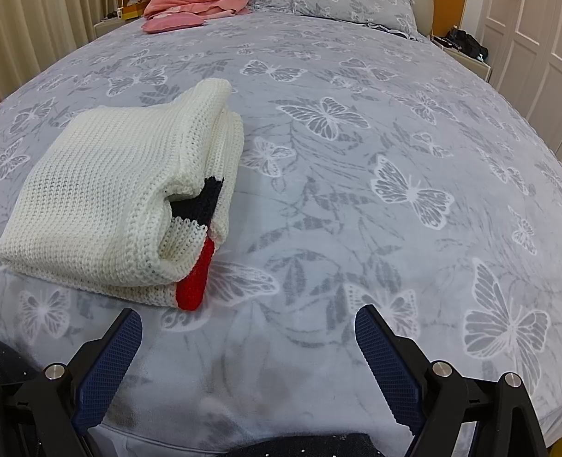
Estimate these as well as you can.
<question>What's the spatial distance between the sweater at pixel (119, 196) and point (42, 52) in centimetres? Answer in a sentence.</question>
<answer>The Euclidean distance from the sweater at pixel (119, 196) to point (42, 52) measures 180.9 centimetres.</answer>
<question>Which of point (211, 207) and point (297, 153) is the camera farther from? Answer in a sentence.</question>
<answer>Between point (211, 207) and point (297, 153), the more distant from the lens is point (297, 153).</answer>
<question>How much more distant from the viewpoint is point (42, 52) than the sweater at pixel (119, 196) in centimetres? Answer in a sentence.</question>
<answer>Taking the sweater at pixel (119, 196) as the reference, point (42, 52) is farther away by 80.2 centimetres.</answer>
